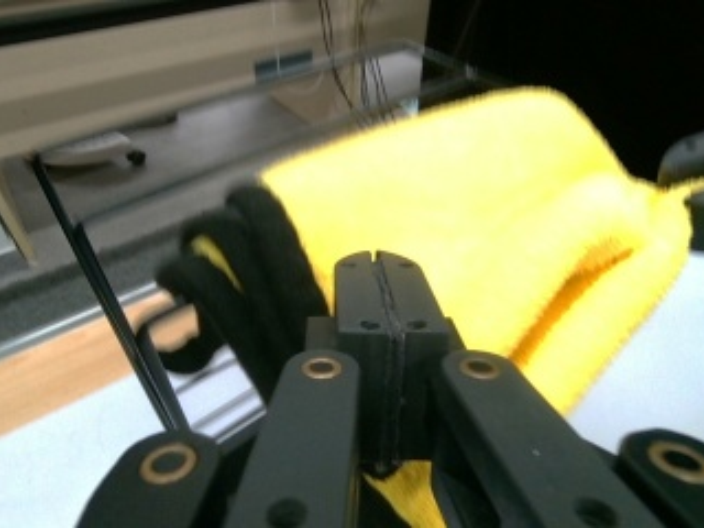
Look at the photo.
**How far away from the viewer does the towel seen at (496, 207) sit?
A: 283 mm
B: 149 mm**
B

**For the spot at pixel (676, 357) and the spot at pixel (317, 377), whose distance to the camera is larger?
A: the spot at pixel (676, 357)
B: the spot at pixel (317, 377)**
A

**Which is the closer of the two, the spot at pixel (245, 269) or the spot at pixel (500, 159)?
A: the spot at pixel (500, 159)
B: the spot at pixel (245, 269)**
B

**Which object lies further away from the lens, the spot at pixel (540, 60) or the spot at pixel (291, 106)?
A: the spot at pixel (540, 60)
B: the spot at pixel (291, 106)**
B

